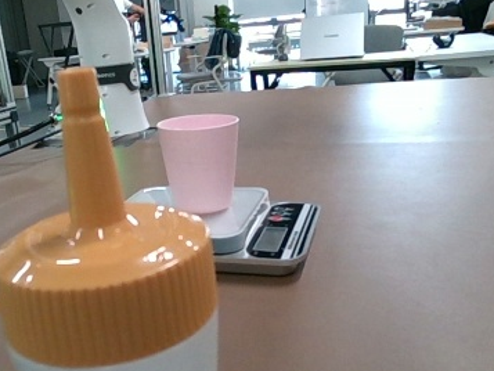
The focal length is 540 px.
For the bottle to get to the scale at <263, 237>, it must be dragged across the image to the right.
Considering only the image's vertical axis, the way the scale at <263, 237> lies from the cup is down.
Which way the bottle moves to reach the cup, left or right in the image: right.
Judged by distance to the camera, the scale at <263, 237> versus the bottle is farther.
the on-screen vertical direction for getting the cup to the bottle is down
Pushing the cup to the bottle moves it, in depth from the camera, closer
